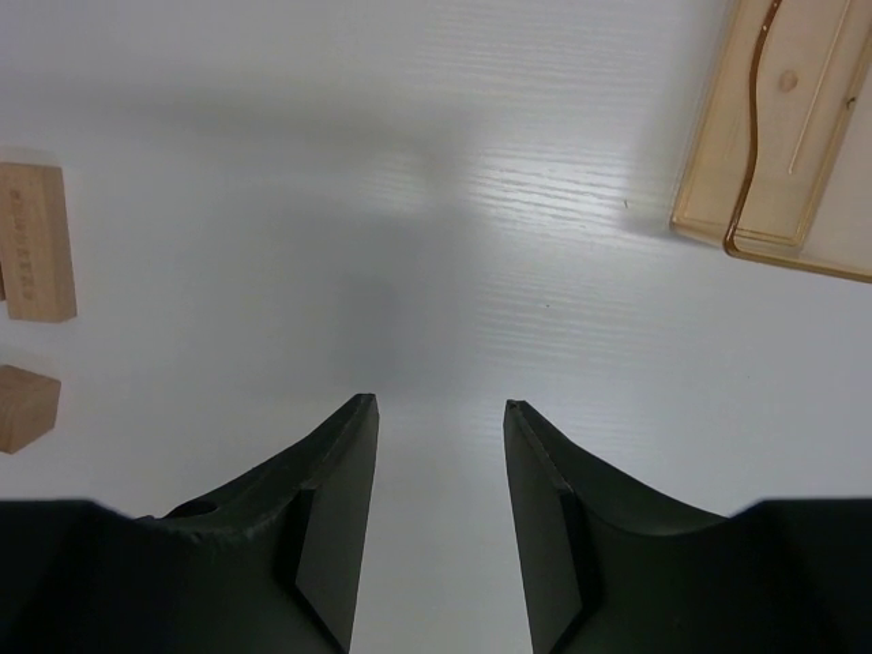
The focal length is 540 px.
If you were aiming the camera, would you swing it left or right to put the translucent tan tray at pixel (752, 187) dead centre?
right
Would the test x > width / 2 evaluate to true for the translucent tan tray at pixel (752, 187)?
yes
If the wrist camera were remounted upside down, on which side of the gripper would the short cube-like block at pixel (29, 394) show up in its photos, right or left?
right
